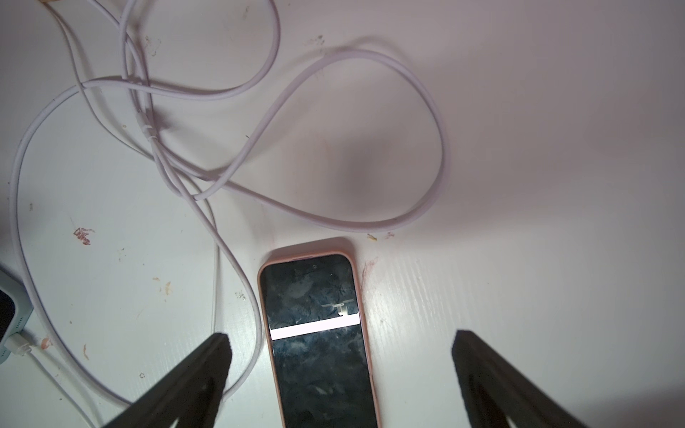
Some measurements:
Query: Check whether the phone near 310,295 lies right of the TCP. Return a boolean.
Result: False
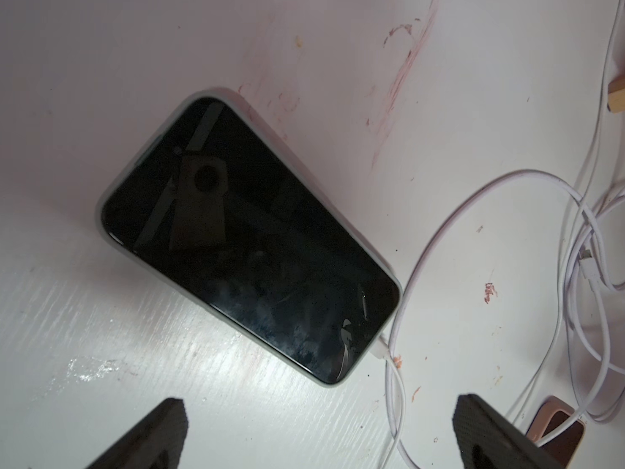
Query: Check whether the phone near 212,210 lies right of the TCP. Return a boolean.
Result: False
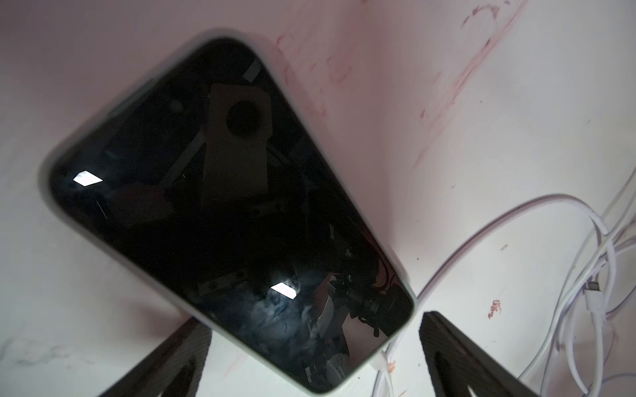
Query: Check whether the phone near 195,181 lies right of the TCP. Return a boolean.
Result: False
